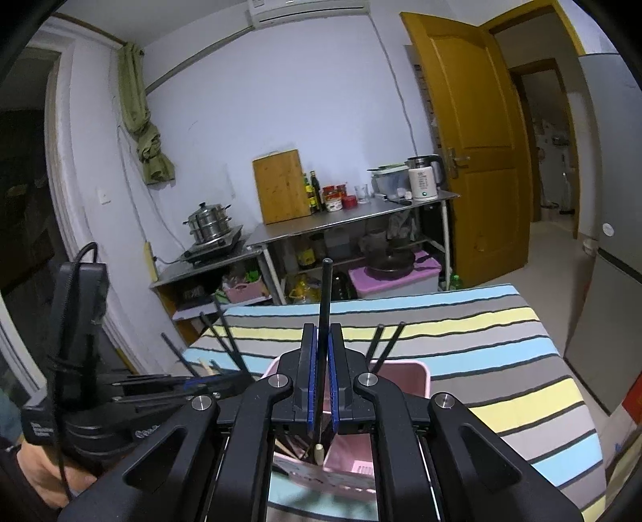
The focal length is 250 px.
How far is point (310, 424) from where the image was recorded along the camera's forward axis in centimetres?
6.6

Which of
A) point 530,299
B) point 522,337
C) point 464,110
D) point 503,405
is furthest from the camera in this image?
point 530,299

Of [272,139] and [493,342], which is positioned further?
[272,139]

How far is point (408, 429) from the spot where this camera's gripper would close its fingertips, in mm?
78

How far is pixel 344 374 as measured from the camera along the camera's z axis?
84 mm

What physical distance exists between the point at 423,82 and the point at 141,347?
2470mm

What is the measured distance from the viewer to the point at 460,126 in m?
1.123

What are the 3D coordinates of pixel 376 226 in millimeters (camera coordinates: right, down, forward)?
(382, -288, 1611)

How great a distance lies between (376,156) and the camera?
1.501m

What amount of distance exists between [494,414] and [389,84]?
6.019 feet

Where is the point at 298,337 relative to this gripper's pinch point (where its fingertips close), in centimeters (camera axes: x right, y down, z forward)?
(-4.3, 9.9, 35.2)

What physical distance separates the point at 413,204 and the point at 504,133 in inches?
38.33

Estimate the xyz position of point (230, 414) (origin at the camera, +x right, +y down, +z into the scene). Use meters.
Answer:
(-0.029, 0.047, 0.066)

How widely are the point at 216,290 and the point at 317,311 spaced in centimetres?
99.6

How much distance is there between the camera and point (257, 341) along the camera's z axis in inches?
19.38

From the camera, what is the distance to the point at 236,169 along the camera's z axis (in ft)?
4.853

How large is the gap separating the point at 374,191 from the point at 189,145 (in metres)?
1.317

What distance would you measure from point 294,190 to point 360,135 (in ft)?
1.895

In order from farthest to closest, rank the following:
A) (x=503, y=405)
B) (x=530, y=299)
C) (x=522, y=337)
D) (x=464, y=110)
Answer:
(x=530, y=299) > (x=464, y=110) > (x=522, y=337) > (x=503, y=405)

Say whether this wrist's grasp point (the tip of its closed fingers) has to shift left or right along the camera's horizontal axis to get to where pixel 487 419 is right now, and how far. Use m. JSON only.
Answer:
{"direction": "right", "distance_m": 0.205}

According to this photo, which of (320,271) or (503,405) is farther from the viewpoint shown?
(320,271)

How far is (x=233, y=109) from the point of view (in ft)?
4.323

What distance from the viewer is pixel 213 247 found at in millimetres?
1233

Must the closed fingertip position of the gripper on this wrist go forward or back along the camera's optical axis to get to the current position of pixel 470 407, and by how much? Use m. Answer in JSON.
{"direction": "forward", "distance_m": 0.106}

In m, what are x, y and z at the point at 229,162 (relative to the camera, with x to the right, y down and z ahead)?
(-0.600, -0.707, 1.458)

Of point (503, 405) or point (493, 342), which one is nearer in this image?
point (503, 405)

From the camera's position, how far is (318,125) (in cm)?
140.9
